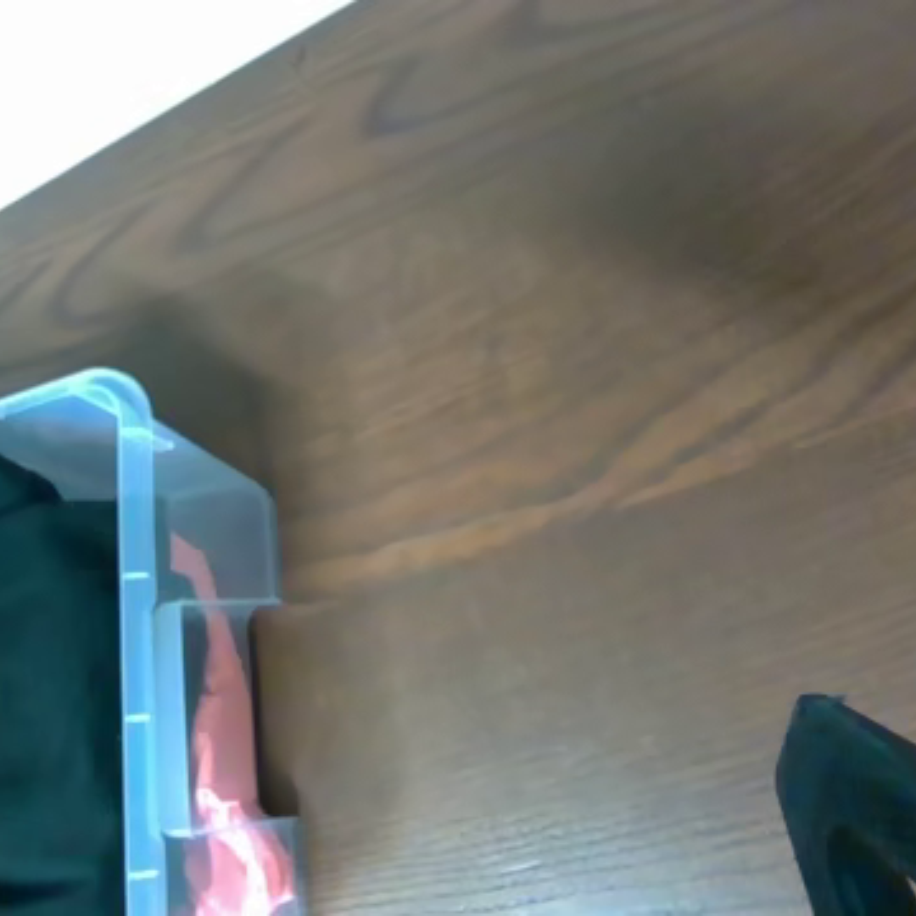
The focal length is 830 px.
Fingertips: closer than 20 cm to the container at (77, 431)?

no

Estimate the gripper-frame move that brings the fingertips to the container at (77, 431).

left 13.7 cm, down 7.6 cm, forward 27.6 cm

